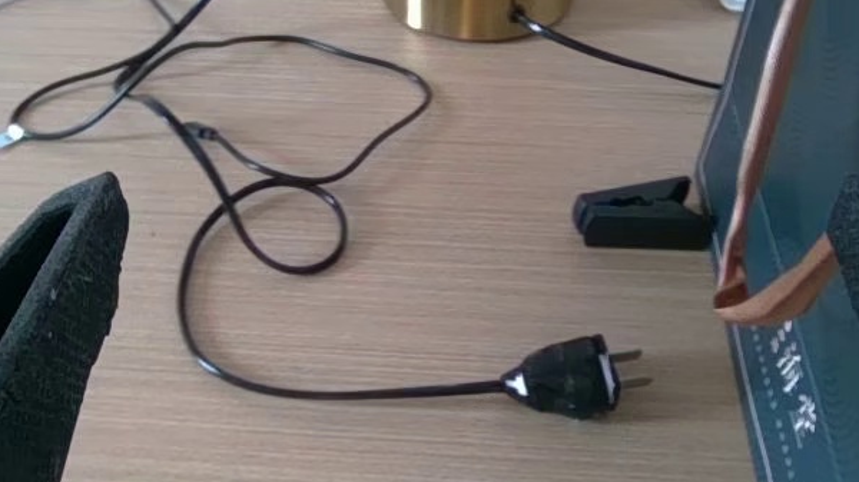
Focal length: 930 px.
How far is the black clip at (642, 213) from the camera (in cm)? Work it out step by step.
True size ≈ 6.1 cm
Endpoints: (571, 213), (703, 213)
Apparent size = 703 - 571 = 132 px
Distance = focal length * true size / apparent size = 930 * 6.1 / 132 = 43.0 cm
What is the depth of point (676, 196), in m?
0.44
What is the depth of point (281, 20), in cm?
56.8
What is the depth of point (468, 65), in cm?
53.8
